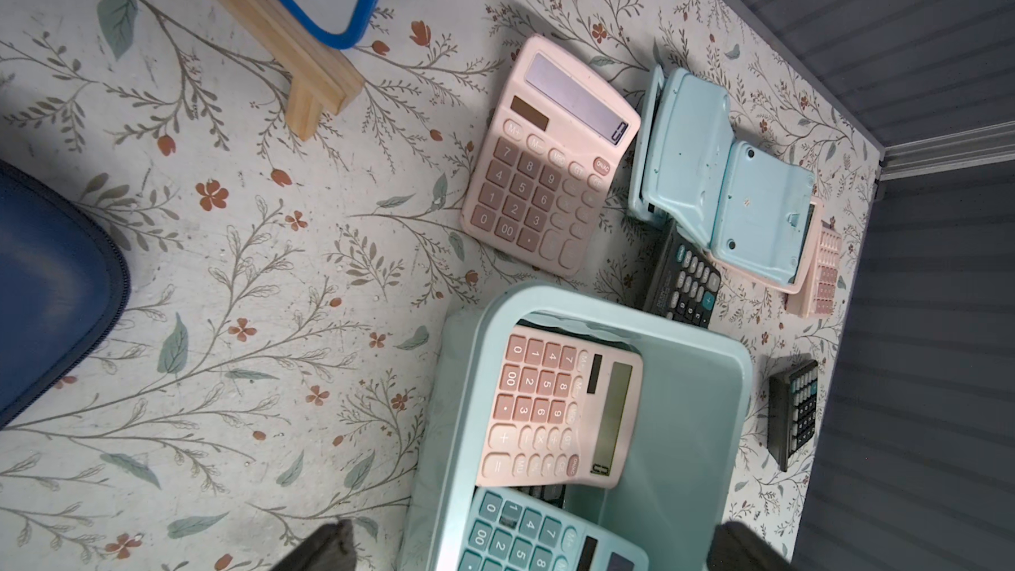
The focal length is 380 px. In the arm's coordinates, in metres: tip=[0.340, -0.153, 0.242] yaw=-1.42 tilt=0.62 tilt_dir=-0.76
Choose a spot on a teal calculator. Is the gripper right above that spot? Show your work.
Teal calculator: pixel (530, 570)
Where the gripper would land: (382, 368)
Offset right in the picture ≈ 0.089 m
Offset up in the picture ≈ -0.144 m
Picture right, in the arm's axes = (cos(yaw), sin(yaw)) = (cos(-1.42), sin(-1.42)) = (0.150, -0.989)
Picture up, in the arm's axes = (-sin(yaw), cos(yaw)) = (0.989, 0.150)
Move = offset right · picture right + offset up · picture up = 0.089 · (0.150, -0.989) + (-0.144) · (0.989, 0.150) = (-0.129, -0.110) m
Goal = tip + move = (0.340, -0.153) + (-0.129, -0.110) = (0.211, -0.263) m
Distance to move = √((-0.129)² + (-0.110)²) = 0.170 m
Lined up (within 0.02 m)? 0.170 ≥ 0.02, so no
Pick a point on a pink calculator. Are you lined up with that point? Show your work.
Pink calculator: pixel (557, 405)
Where the gripper would land: (382, 368)
Offset right in the picture ≈ 0.124 m
Offset up in the picture ≈ -0.033 m
Picture right, in the arm's axes = (cos(yaw), sin(yaw)) = (cos(-1.42), sin(-1.42)) = (0.150, -0.989)
Picture up, in the arm's axes = (-sin(yaw), cos(yaw)) = (0.989, 0.150)
Move = offset right · picture right + offset up · picture up = 0.124 · (0.150, -0.989) + (-0.033) · (0.989, 0.150) = (-0.014, -0.128) m
Goal = tip + move = (0.340, -0.153) + (-0.014, -0.128) = (0.326, -0.281) m
Distance to move = √((-0.014)² + (-0.128)²) = 0.129 m
Lined up (within 0.02 m)? 0.129 ≥ 0.02, so no
